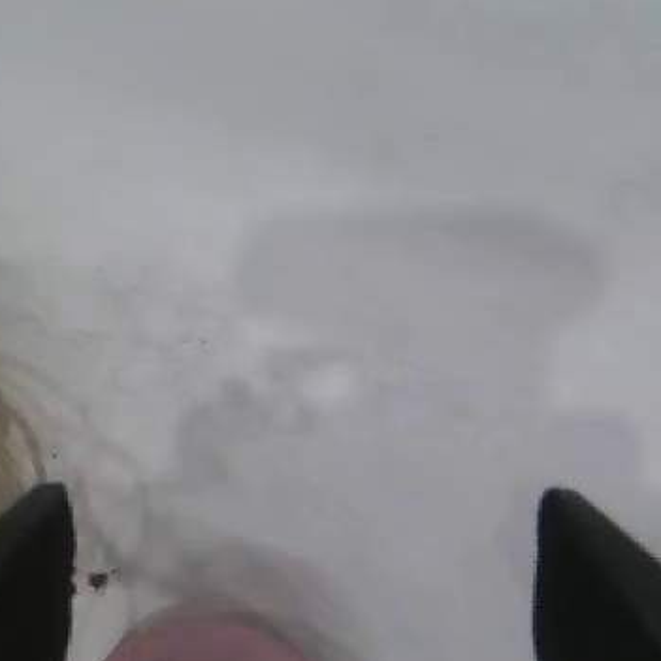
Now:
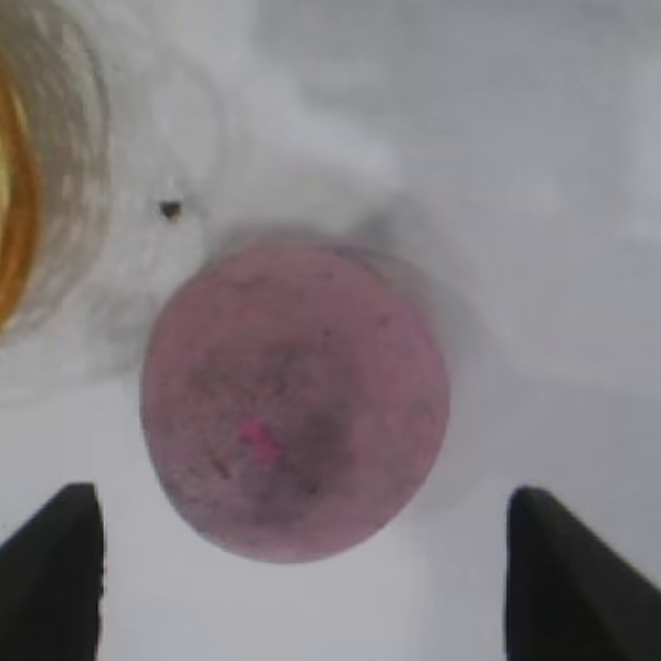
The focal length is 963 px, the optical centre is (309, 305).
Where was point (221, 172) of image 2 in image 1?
[145, 545]
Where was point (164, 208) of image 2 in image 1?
[93, 579]
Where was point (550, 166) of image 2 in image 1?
[433, 537]
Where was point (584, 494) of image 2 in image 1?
out of view
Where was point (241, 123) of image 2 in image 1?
[164, 501]
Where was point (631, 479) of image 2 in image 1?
out of view
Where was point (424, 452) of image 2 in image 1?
out of view
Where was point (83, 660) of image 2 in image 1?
on the gripper
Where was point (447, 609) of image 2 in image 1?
out of view
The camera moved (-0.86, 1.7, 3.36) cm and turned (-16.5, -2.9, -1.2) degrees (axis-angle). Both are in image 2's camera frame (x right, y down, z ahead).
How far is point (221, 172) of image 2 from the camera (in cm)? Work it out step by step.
In image 1: (145, 545)
Lens distortion: small
Without the rotation = (145, 545) rotated by (16.5, 2.9, 1.2) degrees = (197, 259)
Disparity in y = 259 - 172 = 87 px
Pixels from centre = 259 - 305 = -46 px
Depth = (focal length · move down - pixels from centre · move ahead) / disparity = (963 · 1.7 - (-46) · 3.36) / 87 = (1637.1 - (-154.56)) / 87 = 1791.66 / 87 = 20.6 cm
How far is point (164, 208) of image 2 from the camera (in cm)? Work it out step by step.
In image 1: (93, 579)
Lens distortion: small
Without the rotation = (93, 579) rotated by (16.5, 2.9, 1.2) degrees = (148, 290)
Disparity in y = 290 - 208 = 82 px
Pixels from centre = 290 - 305 = -15 px
Depth = (focal length · move down - pixels from centre · move ahead) / disparity = (963 · 1.7 - (-15) · 3.36) / 82 = (1637.1 - (-50.4)) / 82 = 1687.5 / 82 = 20.6 cm
